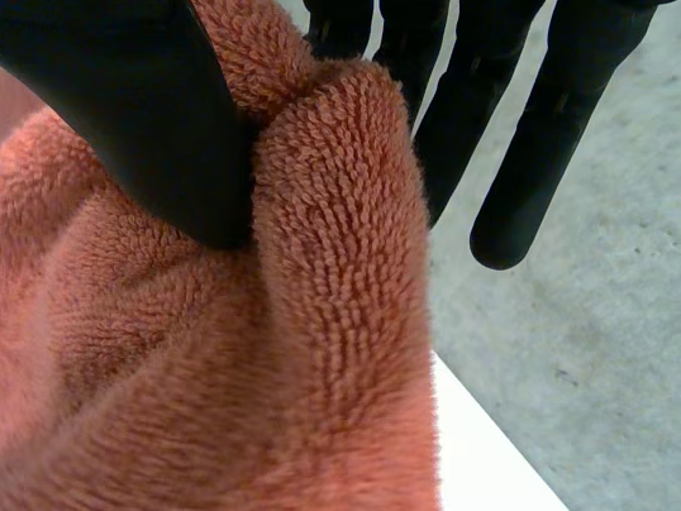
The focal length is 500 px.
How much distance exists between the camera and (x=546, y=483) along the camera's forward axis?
605mm

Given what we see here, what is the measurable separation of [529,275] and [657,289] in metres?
0.13

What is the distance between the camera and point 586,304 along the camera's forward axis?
1.842ft

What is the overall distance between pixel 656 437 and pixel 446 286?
0.928ft

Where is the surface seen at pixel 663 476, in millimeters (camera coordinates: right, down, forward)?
(354, 242, 540)

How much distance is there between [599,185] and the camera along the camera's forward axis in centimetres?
53.9

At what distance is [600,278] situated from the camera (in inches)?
21.68

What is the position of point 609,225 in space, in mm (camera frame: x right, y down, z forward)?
(294, -33, 539)

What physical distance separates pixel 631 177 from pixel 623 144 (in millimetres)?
36

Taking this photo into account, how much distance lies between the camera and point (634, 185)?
20.52 inches

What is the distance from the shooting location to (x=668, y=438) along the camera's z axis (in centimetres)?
53.4

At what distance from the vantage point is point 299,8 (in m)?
0.71

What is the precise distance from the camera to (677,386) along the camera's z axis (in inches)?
20.67

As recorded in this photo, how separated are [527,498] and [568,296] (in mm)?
237

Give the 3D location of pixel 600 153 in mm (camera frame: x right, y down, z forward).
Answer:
(282, -110, 534)

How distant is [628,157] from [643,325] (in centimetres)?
18.2

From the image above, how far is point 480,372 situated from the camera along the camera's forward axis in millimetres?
634

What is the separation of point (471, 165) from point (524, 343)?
226 mm
